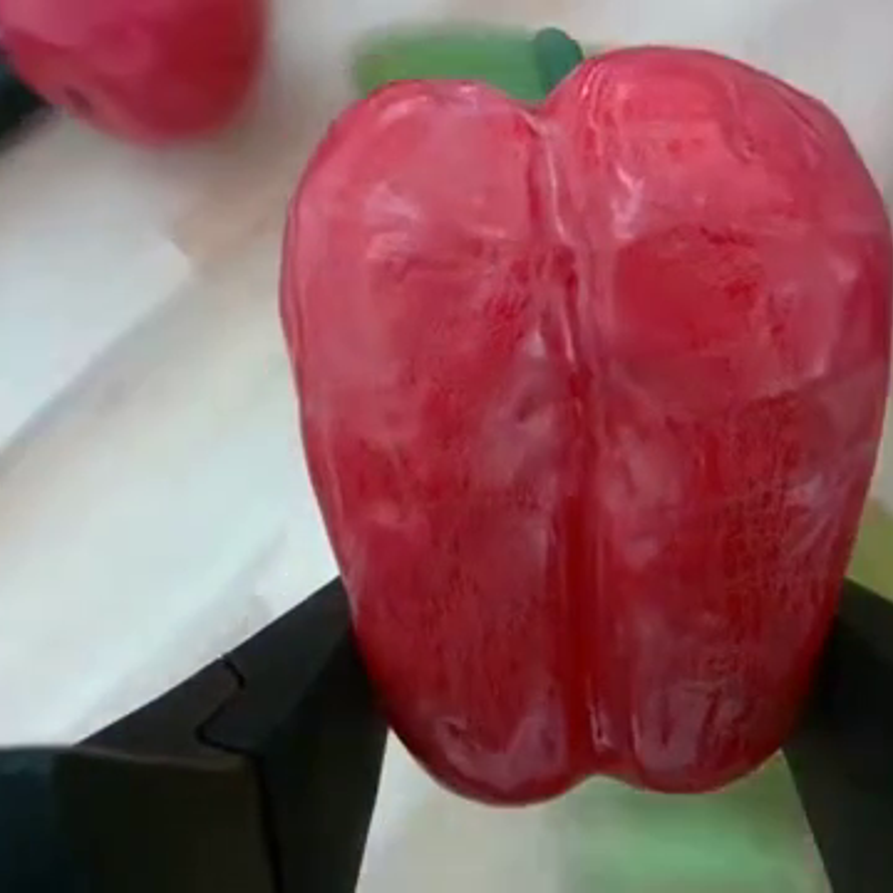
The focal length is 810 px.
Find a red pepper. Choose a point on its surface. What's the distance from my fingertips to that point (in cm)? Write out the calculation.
Where the fingertips would meet: at (568, 595), depth ≈ 11.0 cm
Red pepper: at (591, 408), depth ≈ 7.5 cm
Ahead = object depth - fingertip depth = 7.5 - 11.0 = -3.5 cm
Right of the fingertips ≈ -0.1 cm
Down from the fingertips ≈ -2.3 cm
Straight-line distance = sqrt(ahead^2 + right^2 + down^2) = sqrt((-3.5)^2 + (-0.1)^2 + (-2.3)^2) = 4.2 cm
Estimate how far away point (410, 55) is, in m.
0.255
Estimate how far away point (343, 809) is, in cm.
8.0
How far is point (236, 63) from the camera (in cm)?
25.3
